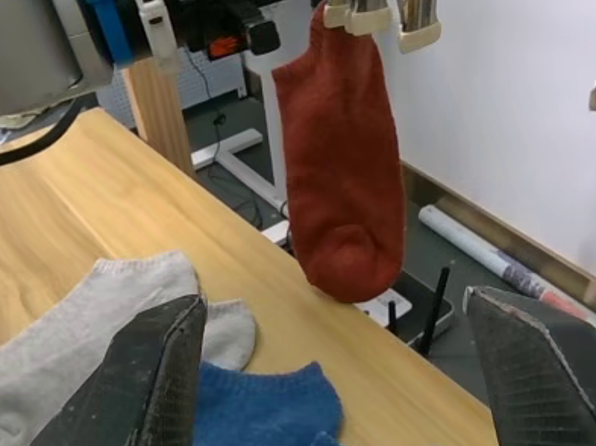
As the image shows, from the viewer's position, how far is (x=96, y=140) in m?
0.607

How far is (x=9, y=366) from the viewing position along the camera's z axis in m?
0.368

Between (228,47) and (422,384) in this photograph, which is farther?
(422,384)

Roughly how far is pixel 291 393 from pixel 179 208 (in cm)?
22.0

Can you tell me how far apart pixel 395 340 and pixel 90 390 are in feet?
1.057

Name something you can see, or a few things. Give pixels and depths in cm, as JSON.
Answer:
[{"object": "red sock", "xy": [340, 173], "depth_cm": 36.8}]

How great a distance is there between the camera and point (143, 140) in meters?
0.601

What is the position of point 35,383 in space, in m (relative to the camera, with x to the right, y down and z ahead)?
(-0.158, 0.096, 0.350)

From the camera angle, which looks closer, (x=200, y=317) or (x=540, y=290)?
(x=200, y=317)

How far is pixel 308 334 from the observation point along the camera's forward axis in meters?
0.384

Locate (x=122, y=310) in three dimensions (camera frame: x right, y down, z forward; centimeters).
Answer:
(-11.9, 5.9, 39.8)

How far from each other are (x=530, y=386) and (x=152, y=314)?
0.177ft

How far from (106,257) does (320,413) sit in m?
0.224

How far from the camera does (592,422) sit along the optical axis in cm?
6.3

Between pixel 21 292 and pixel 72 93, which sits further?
pixel 21 292

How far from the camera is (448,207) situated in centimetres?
137.7

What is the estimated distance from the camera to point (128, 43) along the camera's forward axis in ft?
0.840

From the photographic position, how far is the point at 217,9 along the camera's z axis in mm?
264
